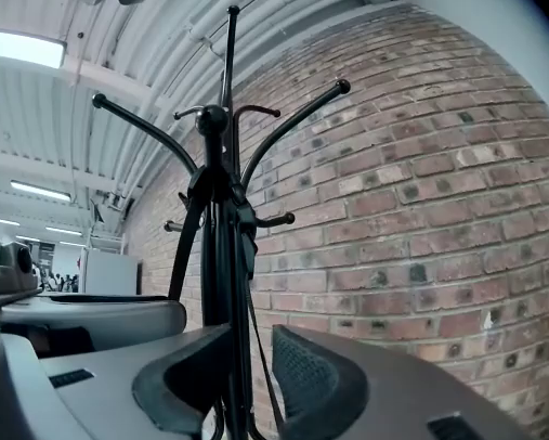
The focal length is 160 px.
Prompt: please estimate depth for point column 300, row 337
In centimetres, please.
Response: Approximately 8 cm

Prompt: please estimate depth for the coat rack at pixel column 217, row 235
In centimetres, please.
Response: Approximately 16 cm

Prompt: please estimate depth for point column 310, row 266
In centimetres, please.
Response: Approximately 42 cm

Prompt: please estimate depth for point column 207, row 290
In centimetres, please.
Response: Approximately 14 cm

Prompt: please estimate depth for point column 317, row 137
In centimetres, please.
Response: Approximately 51 cm

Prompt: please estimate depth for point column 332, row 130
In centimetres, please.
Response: Approximately 48 cm

